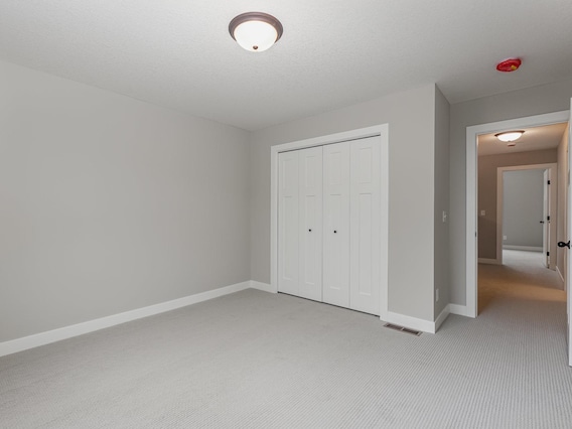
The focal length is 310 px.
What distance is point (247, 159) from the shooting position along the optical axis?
4.82 meters

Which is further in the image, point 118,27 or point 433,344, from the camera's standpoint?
point 433,344

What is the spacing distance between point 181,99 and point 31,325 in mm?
2662

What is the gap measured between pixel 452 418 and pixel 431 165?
7.22 feet

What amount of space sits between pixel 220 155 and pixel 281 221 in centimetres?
130

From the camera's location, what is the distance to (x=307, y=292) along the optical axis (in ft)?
13.9

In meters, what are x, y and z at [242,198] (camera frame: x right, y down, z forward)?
(-0.69, -0.24, 4.73)

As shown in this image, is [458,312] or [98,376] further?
[458,312]

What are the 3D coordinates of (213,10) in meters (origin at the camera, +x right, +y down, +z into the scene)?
(-0.46, -1.29, 1.93)

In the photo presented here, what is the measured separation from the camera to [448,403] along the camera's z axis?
1.96 m

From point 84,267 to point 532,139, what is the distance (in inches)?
283

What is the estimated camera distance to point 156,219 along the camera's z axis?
3.61 meters

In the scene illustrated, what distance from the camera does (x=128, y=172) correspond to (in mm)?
3333

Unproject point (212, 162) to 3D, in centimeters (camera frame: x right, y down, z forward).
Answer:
(-103, -73, 426)

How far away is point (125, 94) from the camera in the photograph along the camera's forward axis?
325 cm

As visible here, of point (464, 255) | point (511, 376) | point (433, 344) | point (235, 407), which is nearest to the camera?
point (235, 407)

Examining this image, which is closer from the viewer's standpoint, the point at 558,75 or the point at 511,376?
the point at 511,376

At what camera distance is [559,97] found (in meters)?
3.16

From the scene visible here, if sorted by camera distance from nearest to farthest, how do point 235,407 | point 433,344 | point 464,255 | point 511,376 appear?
point 235,407
point 511,376
point 433,344
point 464,255

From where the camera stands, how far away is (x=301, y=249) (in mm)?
4325

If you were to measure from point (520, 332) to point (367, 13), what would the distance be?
325 cm

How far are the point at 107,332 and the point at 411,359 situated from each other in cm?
284

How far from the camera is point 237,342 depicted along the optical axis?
9.13 feet
